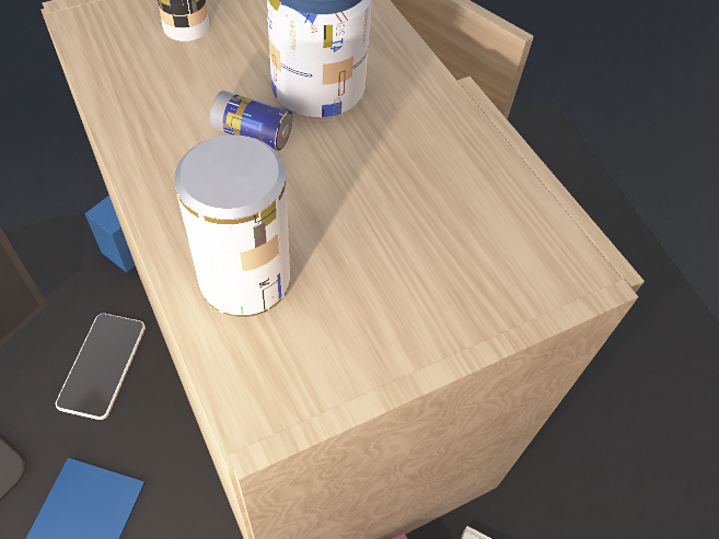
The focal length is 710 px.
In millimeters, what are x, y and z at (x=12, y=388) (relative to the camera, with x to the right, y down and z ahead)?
(-479, 165, 958)

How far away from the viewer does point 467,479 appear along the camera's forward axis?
787mm

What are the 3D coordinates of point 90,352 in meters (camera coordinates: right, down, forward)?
(-0.381, 0.118, 0.986)

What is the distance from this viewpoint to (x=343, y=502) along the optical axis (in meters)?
0.61

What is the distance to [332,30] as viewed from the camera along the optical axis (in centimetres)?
53.4

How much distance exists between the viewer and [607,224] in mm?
1180

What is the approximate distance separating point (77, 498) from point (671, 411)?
805 millimetres

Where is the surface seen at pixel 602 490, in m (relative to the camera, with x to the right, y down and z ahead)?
(0.317, 0.288, 0.931)

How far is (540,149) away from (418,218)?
778 mm

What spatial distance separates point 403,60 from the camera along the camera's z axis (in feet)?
2.17

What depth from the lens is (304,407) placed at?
46.6 cm

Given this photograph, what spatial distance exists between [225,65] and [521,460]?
63.3cm

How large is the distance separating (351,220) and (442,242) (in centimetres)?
7.3

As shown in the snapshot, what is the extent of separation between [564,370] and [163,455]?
0.56 metres

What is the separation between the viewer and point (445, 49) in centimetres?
76.5

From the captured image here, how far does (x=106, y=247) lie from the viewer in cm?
105.2

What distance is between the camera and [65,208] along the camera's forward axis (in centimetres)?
195.8
